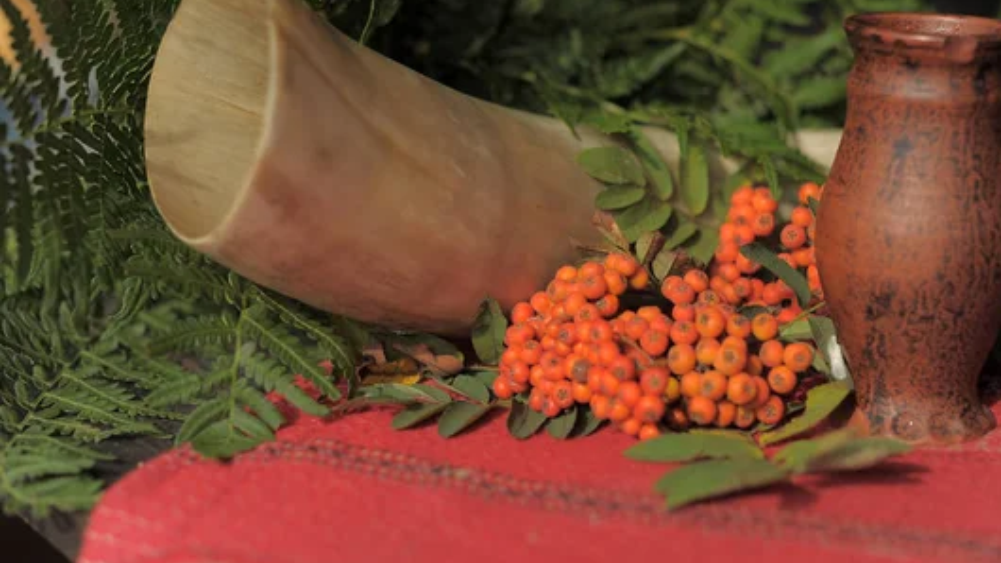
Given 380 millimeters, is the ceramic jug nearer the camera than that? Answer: no
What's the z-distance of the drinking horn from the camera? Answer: approximately 572 millimeters
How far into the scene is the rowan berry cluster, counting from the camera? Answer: approximately 581 millimeters
